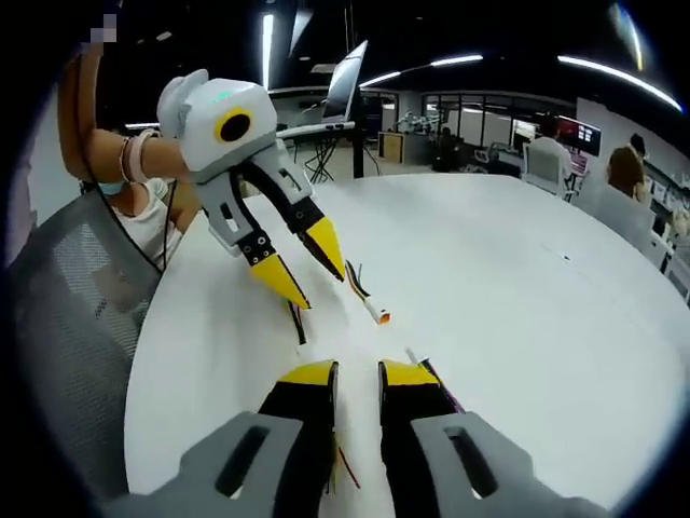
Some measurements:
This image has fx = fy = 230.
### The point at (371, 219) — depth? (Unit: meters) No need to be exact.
0.36 m

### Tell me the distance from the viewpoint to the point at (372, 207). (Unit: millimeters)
405 mm

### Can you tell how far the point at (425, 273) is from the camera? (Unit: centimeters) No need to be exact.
24 cm

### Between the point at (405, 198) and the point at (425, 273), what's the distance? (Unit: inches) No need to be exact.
10 in

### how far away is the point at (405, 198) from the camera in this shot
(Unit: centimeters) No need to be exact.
45 cm

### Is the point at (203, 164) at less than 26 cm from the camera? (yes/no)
yes

